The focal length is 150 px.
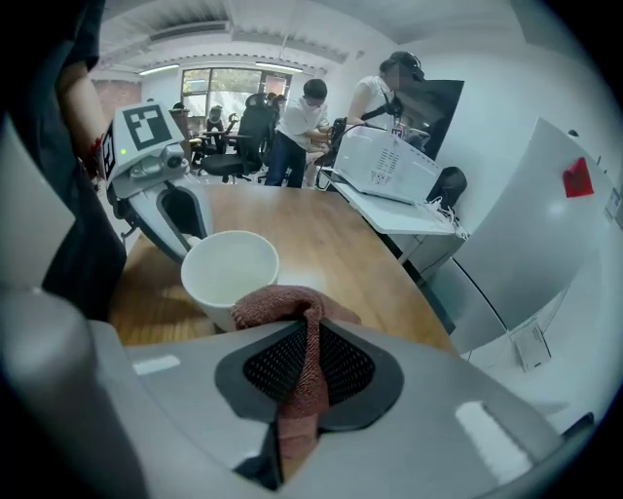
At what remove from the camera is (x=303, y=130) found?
114.4cm

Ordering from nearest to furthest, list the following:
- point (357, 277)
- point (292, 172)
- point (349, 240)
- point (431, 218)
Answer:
1. point (357, 277)
2. point (349, 240)
3. point (431, 218)
4. point (292, 172)

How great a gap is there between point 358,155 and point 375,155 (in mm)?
92

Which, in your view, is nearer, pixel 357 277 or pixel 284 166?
pixel 357 277

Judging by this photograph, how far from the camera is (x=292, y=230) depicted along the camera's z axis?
1.115ft

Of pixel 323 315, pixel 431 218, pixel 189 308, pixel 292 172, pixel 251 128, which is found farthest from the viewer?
pixel 292 172

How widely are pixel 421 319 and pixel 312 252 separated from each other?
0.869ft

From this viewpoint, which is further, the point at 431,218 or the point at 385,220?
the point at 431,218

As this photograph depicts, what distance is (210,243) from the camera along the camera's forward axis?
13.0 centimetres

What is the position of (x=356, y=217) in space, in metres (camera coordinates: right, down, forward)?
(0.147, -0.097, 0.472)

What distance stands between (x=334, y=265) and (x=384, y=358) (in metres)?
0.241

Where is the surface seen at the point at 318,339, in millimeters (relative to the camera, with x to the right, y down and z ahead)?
(4, 70, 99)

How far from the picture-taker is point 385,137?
424 millimetres

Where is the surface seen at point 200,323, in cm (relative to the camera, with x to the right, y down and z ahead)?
(-14.9, 10.1, 15.3)

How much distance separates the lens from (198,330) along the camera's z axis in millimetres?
145

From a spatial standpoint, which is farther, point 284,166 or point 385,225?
point 284,166

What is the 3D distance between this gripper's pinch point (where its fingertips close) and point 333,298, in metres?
0.141

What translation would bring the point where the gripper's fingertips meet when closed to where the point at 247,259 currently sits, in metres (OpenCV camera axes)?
(-0.064, -0.039, 0.045)

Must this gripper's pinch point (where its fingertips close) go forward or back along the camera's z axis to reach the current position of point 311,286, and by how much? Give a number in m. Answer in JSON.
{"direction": "forward", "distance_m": 0.138}

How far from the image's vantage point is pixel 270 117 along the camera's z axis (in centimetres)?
120.0

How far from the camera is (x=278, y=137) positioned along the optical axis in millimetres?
1320

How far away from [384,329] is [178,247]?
313 mm

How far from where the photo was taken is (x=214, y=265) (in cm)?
14.2

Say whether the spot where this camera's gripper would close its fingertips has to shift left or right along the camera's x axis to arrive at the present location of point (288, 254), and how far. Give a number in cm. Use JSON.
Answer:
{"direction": "left", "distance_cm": 4.0}

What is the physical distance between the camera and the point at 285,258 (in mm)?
273

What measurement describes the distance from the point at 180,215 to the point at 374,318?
348mm

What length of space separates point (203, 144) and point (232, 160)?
48.58 inches
